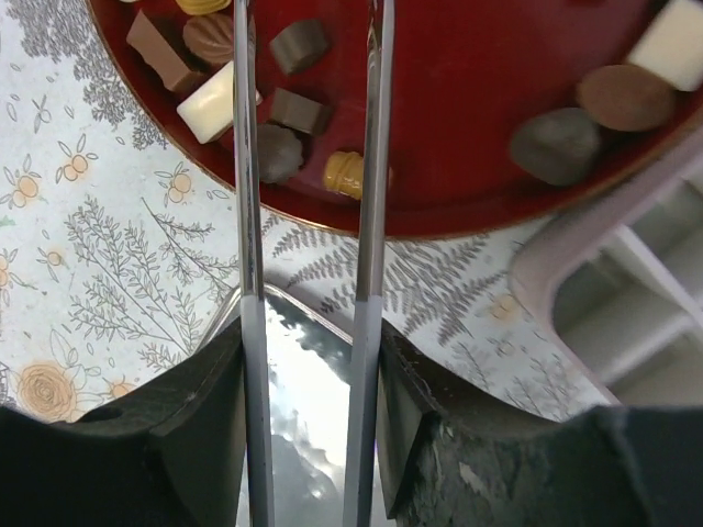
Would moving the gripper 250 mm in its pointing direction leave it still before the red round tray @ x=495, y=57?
no
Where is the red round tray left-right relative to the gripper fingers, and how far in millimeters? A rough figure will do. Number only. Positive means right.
+81
